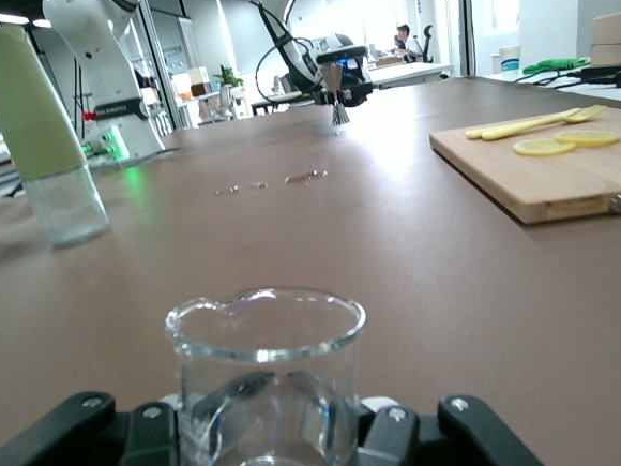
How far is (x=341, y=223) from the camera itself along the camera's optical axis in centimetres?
38.8

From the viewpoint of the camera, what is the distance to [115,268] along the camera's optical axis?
1.278 ft

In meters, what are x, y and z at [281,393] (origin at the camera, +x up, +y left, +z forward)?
(-0.040, 0.007, 0.104)

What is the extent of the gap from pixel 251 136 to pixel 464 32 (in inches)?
37.41

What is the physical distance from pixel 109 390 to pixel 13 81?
373 mm

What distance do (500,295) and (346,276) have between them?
0.101m

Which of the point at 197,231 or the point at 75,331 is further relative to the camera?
the point at 197,231

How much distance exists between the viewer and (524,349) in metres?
0.194

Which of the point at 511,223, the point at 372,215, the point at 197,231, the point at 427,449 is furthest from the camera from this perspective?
the point at 197,231

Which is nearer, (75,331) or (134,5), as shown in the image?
(75,331)

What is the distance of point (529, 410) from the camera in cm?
16.2

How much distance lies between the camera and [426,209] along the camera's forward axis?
38.2cm

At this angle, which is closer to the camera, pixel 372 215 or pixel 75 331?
pixel 75 331

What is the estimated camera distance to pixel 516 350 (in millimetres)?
194

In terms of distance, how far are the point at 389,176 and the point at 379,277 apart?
24.7 centimetres

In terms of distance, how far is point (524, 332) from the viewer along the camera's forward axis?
0.205 m

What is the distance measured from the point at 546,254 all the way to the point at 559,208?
54 mm

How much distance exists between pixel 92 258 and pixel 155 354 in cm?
22.8

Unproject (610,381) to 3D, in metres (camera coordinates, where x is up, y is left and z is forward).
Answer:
(-0.061, -0.123, 0.168)

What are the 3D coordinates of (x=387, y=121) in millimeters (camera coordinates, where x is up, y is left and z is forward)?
(242, -166, 892)

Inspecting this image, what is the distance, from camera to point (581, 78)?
37.97 inches

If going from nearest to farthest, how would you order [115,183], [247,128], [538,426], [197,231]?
1. [538,426]
2. [197,231]
3. [115,183]
4. [247,128]

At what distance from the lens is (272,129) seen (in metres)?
1.130
